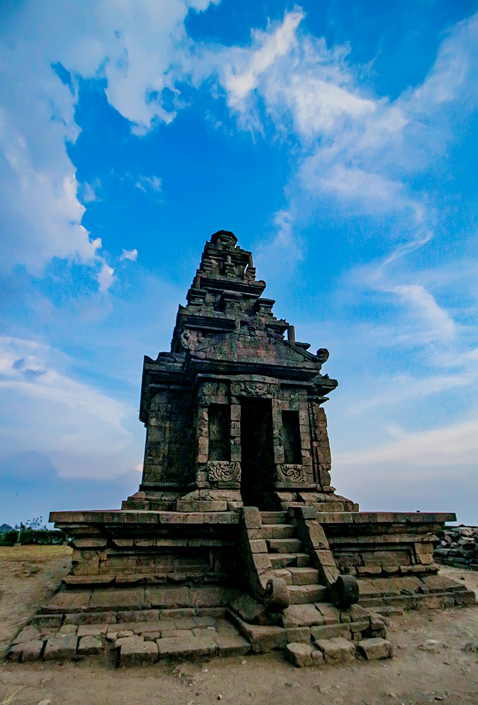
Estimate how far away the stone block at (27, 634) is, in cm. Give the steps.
Endpoints: (12, 642), (39, 635)
True size ≈ 41.5 cm
Size in pixels = √((39 − 12)² + (642 − 635)²) = 28 px
Focal length ≈ 380 px
Depth = focal length × true size ÷ size in pixels = 380 × 41.5 ÷ 28 = 563.2 cm
